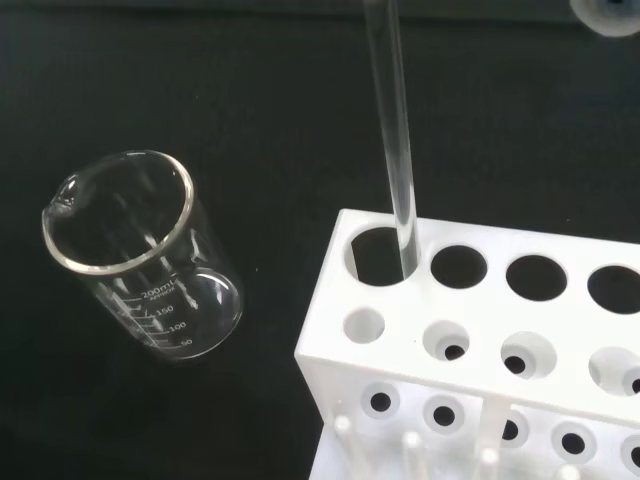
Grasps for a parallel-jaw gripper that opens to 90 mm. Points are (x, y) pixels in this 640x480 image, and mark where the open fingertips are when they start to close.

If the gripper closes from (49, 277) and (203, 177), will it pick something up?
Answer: Yes

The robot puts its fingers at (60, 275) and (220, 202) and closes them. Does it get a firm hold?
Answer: Yes

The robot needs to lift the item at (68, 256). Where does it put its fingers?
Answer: [[57, 296], [220, 195]]

